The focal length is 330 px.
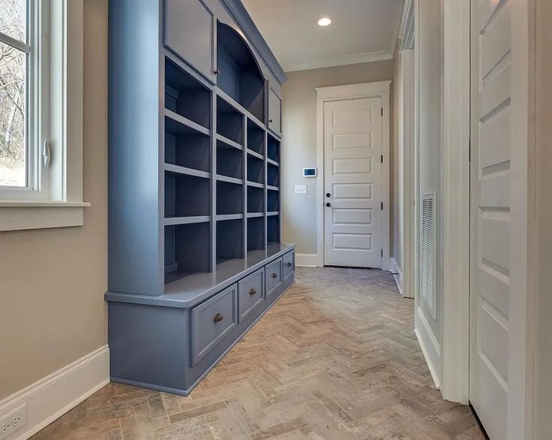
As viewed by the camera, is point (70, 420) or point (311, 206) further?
point (311, 206)

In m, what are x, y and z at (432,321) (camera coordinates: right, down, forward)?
(0.84, 0.54, 1.76)

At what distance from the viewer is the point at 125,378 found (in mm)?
1576

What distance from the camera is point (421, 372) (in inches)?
66.0

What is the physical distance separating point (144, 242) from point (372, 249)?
3462 millimetres

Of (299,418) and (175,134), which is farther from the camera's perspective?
(175,134)

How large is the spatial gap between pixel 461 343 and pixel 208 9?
7.36 ft

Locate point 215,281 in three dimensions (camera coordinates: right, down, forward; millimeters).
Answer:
(-335, 346, 1838)

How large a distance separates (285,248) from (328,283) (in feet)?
2.48

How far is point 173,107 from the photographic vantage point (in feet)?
7.00

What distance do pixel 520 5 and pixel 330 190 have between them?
3717 mm

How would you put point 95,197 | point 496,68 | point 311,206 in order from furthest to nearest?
point 311,206, point 95,197, point 496,68

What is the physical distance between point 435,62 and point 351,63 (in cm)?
307

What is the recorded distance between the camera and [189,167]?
2.12 metres

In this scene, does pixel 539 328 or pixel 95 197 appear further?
pixel 95 197

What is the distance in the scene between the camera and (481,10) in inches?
50.0

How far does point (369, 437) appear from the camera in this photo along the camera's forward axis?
121 centimetres

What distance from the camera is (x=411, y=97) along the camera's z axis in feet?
10.1

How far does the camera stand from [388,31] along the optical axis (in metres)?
3.72

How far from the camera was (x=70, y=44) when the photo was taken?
1369 millimetres

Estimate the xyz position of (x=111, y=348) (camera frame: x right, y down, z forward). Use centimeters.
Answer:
(-80, 62, 160)

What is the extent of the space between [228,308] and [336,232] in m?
2.88

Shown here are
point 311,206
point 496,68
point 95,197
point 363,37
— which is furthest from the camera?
point 311,206
